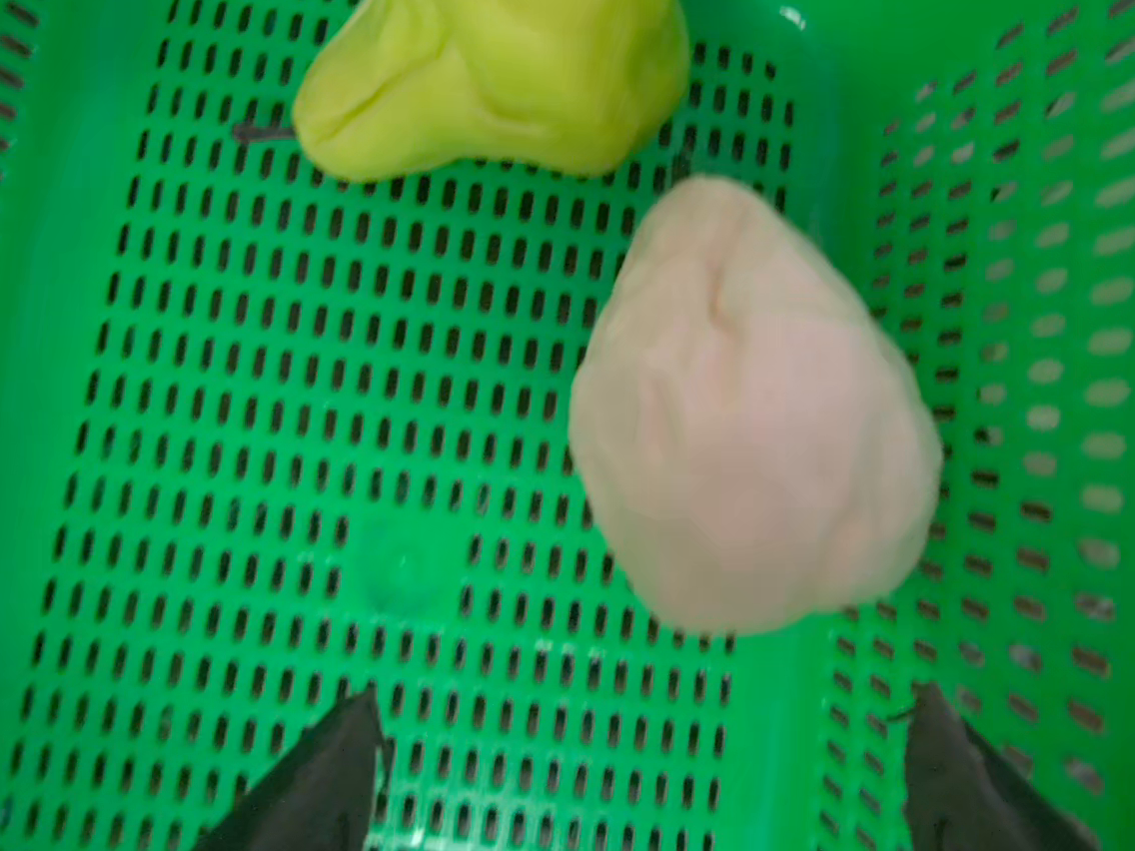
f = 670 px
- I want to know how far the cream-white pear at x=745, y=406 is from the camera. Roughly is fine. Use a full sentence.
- Measured from the camera, the cream-white pear at x=745, y=406 is 12 centimeters away.
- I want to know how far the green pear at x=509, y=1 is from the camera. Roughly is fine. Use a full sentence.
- Measured from the camera, the green pear at x=509, y=1 is 13 centimeters away.
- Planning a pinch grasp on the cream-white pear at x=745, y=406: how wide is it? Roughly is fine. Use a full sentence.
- The true width of the cream-white pear at x=745, y=406 is 6 centimeters.
